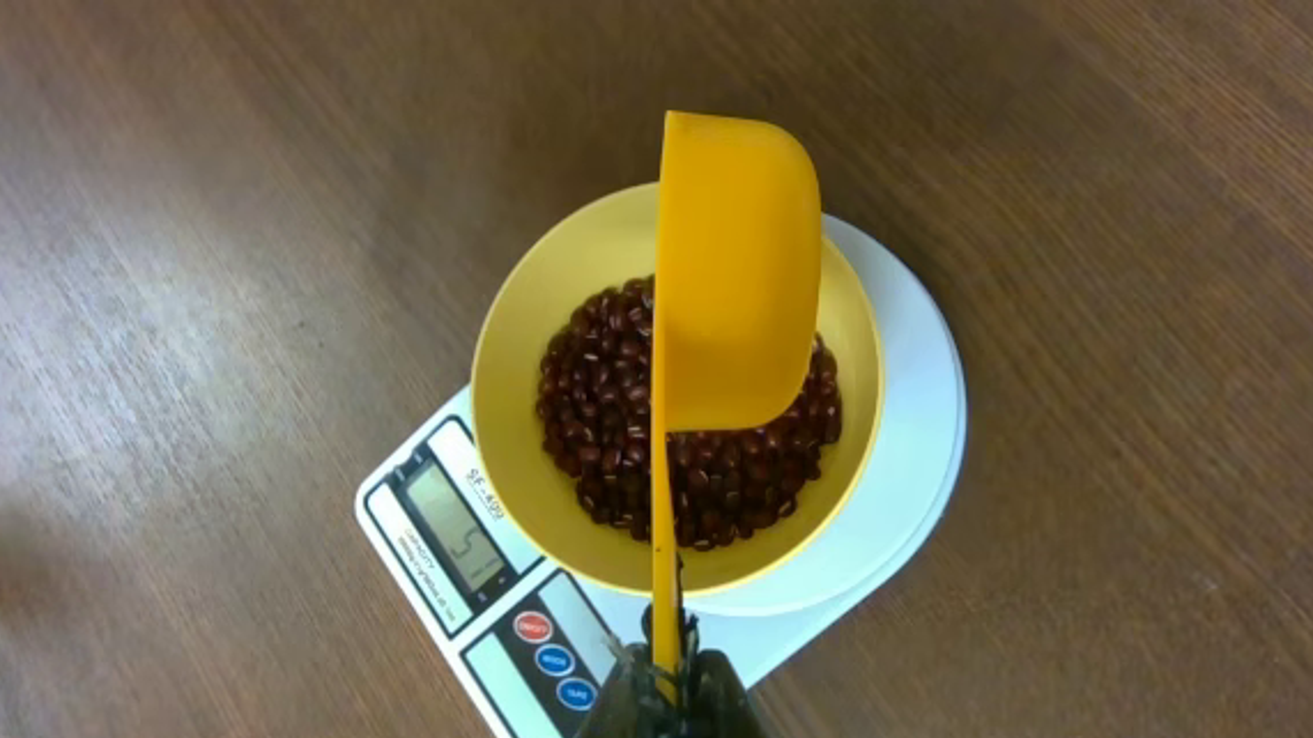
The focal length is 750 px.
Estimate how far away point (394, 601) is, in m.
0.307
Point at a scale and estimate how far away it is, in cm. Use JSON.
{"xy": [520, 621], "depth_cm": 27.6}
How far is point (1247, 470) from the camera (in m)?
0.255
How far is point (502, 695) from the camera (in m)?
0.275
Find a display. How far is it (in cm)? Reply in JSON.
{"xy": [474, 559], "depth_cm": 28.3}
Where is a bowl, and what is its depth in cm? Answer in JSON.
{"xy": [592, 254], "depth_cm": 23.7}
